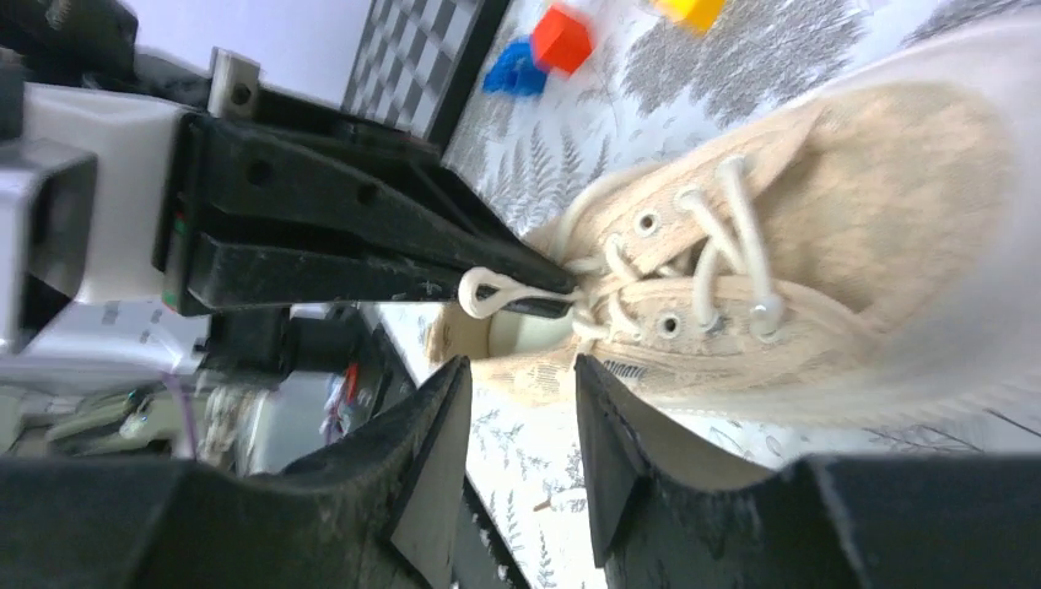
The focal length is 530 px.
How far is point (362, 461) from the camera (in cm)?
7.5
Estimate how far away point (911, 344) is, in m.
0.125
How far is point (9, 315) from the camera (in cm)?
11.4
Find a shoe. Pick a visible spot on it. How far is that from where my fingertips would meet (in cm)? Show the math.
Where the fingertips would meet: at (522, 365), depth ≈ 14.9 cm
Shoe: at (851, 318), depth ≈ 13.2 cm
Forward = object depth − fingertip depth = 13.2 − 14.9 = -1.7 cm
Right of the fingertips ≈ 8.3 cm
Down from the fingertips ≈ -1.4 cm
Straight-line distance = √(forward² + right² + down²) = √((-1.7)² + 8.3² + (-1.4)²) = 8.6 cm
